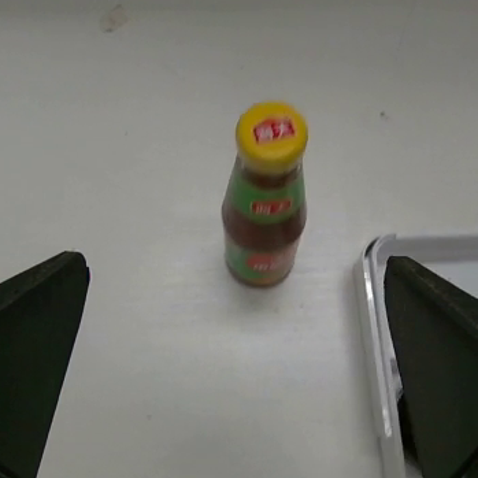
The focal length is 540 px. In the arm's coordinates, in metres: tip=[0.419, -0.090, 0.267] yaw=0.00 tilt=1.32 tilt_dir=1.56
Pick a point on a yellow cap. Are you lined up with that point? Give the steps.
Yellow cap: pixel (271, 129)
Where the gripper would land if lowered straight down: (227, 382)
Gap right in the image: about 0.017 m
Gap up in the image: about 0.087 m
Image right, in the arm's axes = (cos(yaw), sin(yaw)) = (cos(0.00), sin(0.00)) = (1.000, 0.000)
Image up, in the arm's axes = (-sin(yaw), cos(yaw)) = (0.000, 1.000)
Move = gap right * image right + gap up * image up = 0.017 * (1.000, 0.000) + 0.087 * (0.000, 1.000) = (0.017, 0.087) m
Target = tip + move = (0.419, -0.090) + (0.017, 0.087) = (0.436, -0.003) m
Distance to move = sqrt(0.017^2 + 0.087^2) = 0.089 m
Lined up (within 0.02 m)? 0.089 >= 0.02, so no
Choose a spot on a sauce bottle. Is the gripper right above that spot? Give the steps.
Sauce bottle: pixel (263, 207)
Where the gripper would land if lowered straight down: (227, 382)
Gap right in the image: about 0.017 m
Gap up in the image: about 0.071 m
Image right, in the arm's axes = (cos(yaw), sin(yaw)) = (cos(0.00), sin(0.00)) = (1.000, 0.000)
Image up, in the arm's axes = (-sin(yaw), cos(yaw)) = (0.000, 1.000)
Move = gap right * image right + gap up * image up = 0.017 * (1.000, 0.000) + 0.071 * (0.000, 1.000) = (0.017, 0.071) m
Target = tip + move = (0.419, -0.090) + (0.017, 0.071) = (0.436, -0.019) m
Distance to move = sqrt(0.017^2 + 0.071^2) = 0.073 m
Lined up (within 0.02 m)? 0.073 >= 0.02, so no
